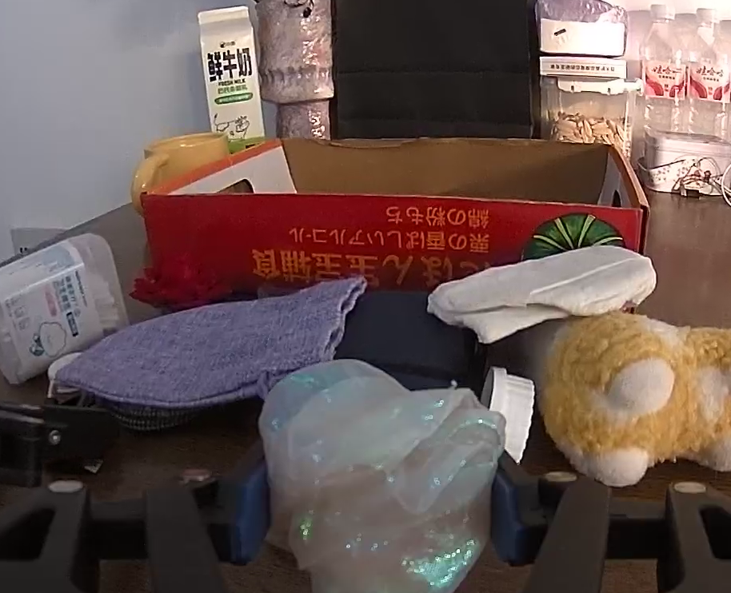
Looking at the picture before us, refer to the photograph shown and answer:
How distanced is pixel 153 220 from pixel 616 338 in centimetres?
31.5

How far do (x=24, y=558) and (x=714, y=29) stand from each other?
0.83m

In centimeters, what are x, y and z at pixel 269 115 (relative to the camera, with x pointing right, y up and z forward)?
(-14.1, 26.4, 83.2)

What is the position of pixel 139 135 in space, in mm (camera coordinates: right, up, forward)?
(-426, 305, 1039)

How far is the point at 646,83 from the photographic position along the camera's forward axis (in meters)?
0.65

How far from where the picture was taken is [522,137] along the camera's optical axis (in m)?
0.67

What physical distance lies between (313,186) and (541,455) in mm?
423

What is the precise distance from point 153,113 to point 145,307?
2.436 feet

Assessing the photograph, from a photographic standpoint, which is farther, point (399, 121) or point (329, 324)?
point (399, 121)

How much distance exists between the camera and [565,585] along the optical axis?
0.203 feet

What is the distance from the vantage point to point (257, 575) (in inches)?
7.11

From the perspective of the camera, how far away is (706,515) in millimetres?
76

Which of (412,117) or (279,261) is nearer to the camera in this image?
(279,261)

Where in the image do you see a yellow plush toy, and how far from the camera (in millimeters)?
[665, 389], 179 millimeters

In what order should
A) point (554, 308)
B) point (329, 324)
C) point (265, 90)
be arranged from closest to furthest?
1. point (554, 308)
2. point (329, 324)
3. point (265, 90)

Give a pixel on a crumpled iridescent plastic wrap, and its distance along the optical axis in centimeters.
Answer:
(385, 477), 10.7 centimeters

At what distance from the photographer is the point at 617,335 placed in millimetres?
194

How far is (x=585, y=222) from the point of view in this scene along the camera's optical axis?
303 millimetres

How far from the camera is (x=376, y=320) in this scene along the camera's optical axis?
0.850ft
